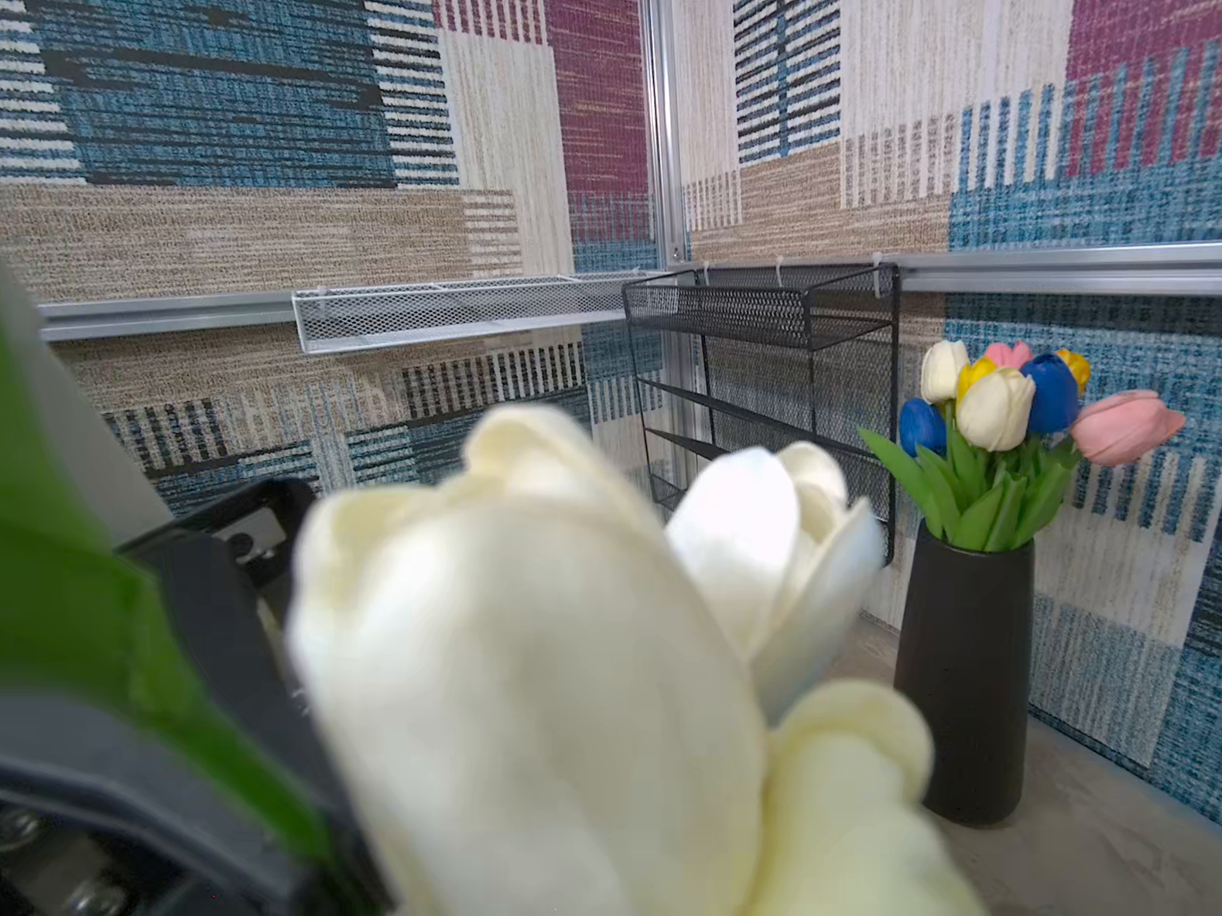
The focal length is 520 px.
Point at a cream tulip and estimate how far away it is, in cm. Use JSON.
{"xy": [947, 357], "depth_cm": 36.4}
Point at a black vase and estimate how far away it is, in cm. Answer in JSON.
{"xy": [968, 611], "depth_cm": 35.8}
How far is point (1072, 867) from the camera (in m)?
0.37
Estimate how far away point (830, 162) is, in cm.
56.2
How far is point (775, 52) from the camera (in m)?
0.58
